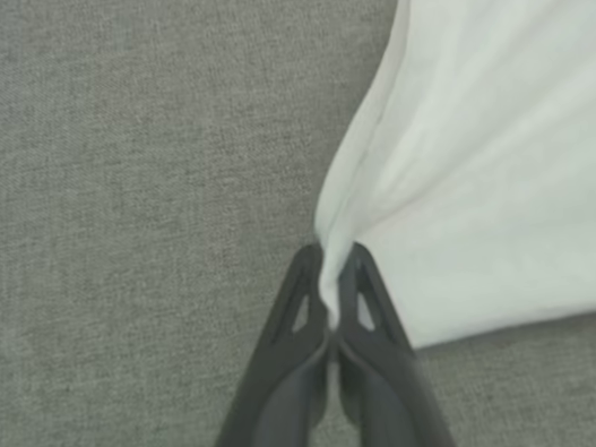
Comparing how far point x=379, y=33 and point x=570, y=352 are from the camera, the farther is point x=379, y=33.
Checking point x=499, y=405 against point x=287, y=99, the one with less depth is point x=499, y=405.
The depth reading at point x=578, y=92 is 15.1 centimetres.
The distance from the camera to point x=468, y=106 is 14.9 centimetres.
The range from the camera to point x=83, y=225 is 14.7 centimetres.
